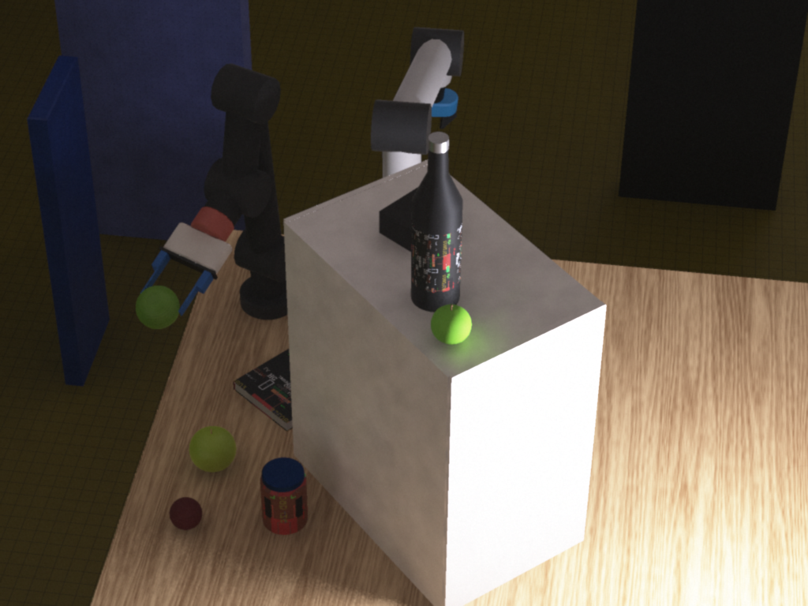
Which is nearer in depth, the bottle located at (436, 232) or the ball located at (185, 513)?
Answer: The bottle sits closer.
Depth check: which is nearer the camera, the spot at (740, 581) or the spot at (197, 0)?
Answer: The spot at (740, 581) is nearer the lens.
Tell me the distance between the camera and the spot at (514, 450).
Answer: About 3.09m from the camera.
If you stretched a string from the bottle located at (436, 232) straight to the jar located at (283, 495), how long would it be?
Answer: I get 0.64m.
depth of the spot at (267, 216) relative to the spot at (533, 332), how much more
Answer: Looks like 0.68m.
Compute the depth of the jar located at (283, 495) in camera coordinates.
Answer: The camera is 3.30m from the jar located at (283, 495).
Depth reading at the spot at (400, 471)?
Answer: Approximately 3.16m.
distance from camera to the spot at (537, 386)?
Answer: Maybe 3.03m.
